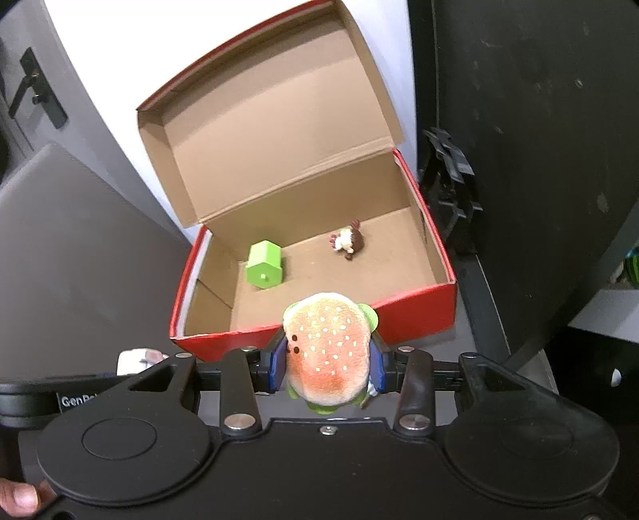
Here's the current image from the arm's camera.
Input: Can you see the green hexagonal block? Write 1 for yes and 0 for no.
Output: 1
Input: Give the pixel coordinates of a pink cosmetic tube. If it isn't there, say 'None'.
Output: None
Input: Give a pixel on the open red shoe box, and its distance along the optical axis in millimeters. If it isn't there, say 'None'.
Output: (415, 310), 263 mm
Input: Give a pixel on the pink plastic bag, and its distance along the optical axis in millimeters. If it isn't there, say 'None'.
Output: None
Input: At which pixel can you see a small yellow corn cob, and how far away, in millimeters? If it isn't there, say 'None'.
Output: None
Input: Do you have the small brown figurine in sight? Write 1 for yes and 0 for no.
Output: 1
